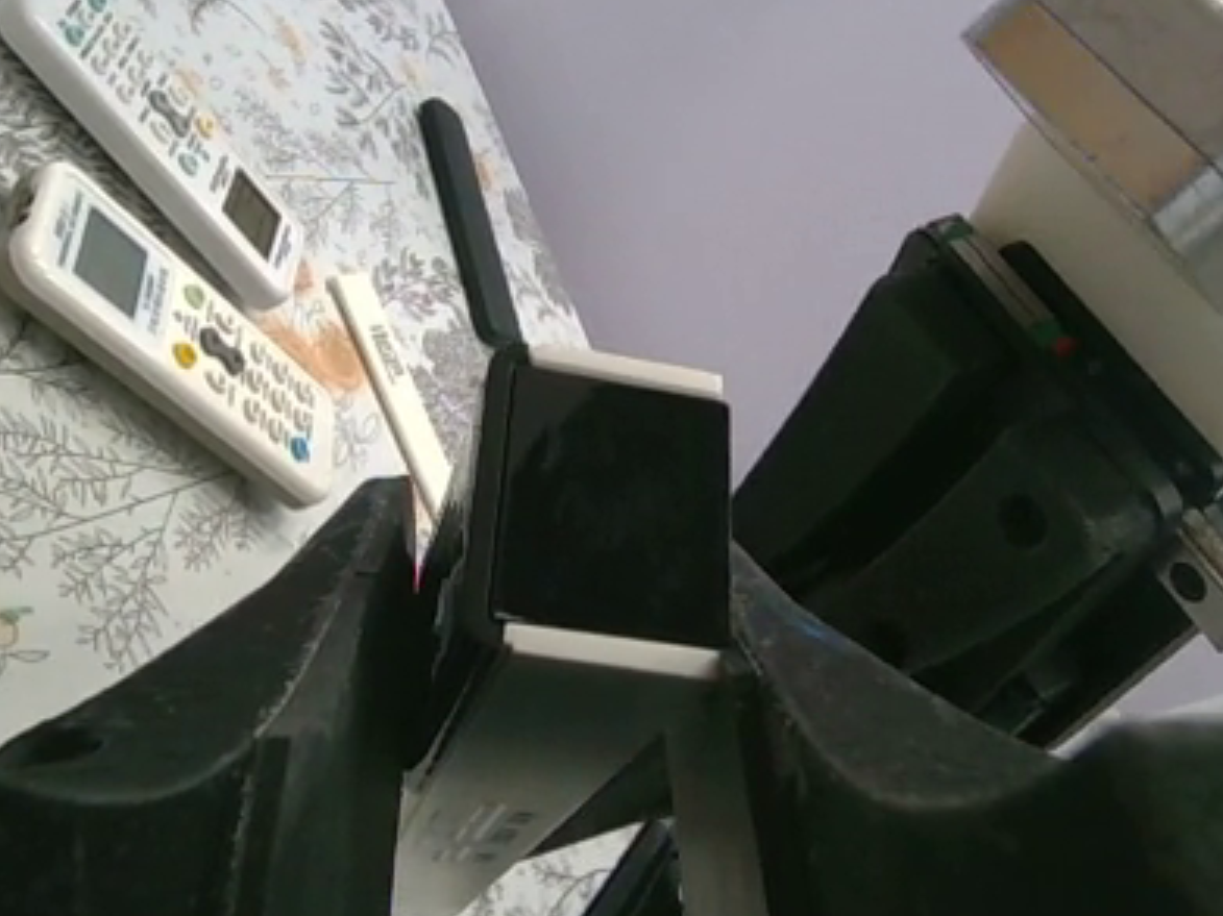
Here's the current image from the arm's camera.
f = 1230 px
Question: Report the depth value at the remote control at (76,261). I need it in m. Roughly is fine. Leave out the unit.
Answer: 0.33

